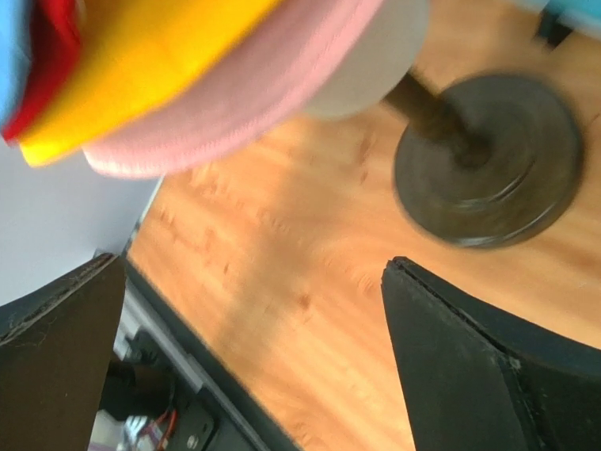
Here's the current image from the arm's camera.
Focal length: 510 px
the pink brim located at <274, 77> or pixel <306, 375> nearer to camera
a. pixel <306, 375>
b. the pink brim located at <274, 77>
b
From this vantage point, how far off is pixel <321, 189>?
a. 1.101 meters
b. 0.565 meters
b
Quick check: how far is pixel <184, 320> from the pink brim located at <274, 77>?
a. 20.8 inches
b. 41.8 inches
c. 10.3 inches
a
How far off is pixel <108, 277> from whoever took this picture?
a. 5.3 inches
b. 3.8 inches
a
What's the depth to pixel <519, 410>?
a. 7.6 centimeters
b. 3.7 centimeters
a
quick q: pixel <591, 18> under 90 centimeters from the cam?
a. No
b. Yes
b
